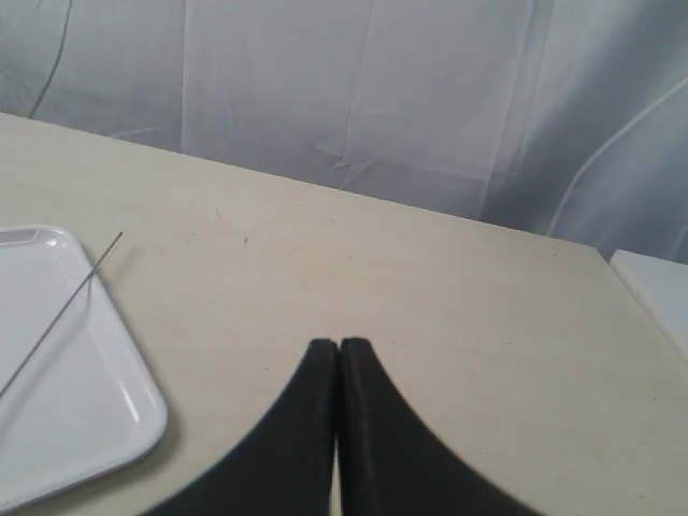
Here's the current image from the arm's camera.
Between the spot at (171, 398) and the spot at (468, 386), the one closer to the camera is the spot at (171, 398).
Between the spot at (245, 358) and the spot at (571, 253), the one closer to the camera is the spot at (245, 358).
Between the spot at (409, 359) and the spot at (672, 144), the one closer to the camera is the spot at (409, 359).
